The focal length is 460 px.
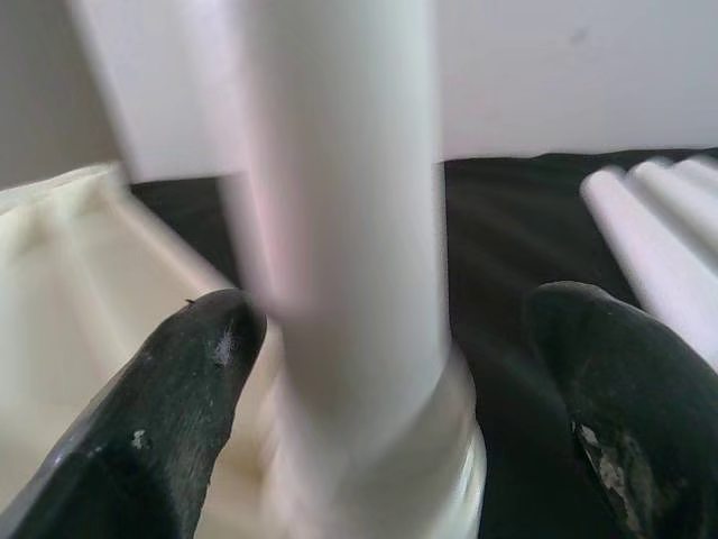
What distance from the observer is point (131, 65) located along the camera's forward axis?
50.1 cm

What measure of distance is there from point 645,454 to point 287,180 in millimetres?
68

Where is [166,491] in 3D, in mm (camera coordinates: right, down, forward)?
(-26, 31, 61)

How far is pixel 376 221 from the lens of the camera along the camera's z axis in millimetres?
78

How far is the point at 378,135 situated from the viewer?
73 millimetres

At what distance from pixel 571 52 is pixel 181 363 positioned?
44.8 centimetres

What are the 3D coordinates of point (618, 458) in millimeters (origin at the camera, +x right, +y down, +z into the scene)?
(39, 29, 67)

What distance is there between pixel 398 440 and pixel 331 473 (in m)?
0.014

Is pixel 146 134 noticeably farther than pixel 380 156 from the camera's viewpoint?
Yes

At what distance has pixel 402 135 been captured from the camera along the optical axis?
0.076 metres

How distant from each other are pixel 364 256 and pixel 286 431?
44 millimetres

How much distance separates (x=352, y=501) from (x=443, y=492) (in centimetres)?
2.0

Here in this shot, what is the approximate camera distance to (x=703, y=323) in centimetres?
19.1

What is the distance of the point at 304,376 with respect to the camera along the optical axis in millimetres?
88

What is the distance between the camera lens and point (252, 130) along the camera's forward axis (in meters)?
0.074

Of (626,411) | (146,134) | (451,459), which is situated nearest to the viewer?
(626,411)

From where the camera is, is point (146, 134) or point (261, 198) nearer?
point (261, 198)

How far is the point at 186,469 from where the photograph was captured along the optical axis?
66 millimetres

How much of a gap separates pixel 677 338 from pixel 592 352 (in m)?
0.012

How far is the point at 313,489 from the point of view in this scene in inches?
3.42

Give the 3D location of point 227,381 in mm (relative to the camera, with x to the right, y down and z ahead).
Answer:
(-23, 20, 78)

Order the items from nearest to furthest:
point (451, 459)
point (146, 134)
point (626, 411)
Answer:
point (626, 411)
point (451, 459)
point (146, 134)

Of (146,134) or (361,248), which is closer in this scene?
(361,248)
